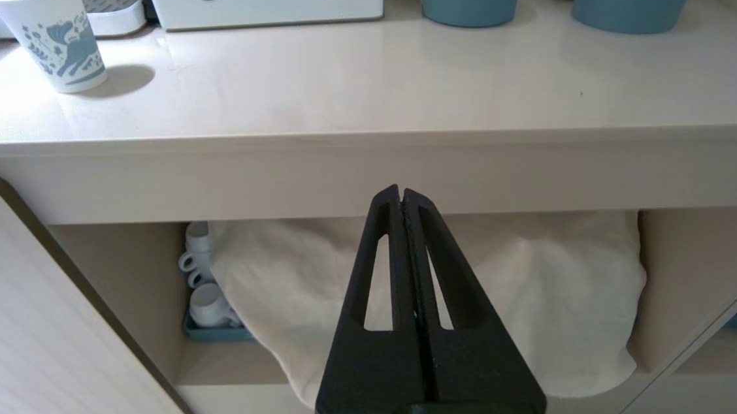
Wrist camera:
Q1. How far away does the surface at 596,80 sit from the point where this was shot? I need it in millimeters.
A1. 419mm

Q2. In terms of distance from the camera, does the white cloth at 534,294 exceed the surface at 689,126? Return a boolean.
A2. true

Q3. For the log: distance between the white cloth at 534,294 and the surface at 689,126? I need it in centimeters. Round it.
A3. 36cm

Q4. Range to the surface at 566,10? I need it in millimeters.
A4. 561mm

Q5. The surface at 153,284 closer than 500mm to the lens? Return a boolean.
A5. false

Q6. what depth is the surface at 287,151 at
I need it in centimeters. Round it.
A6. 37cm

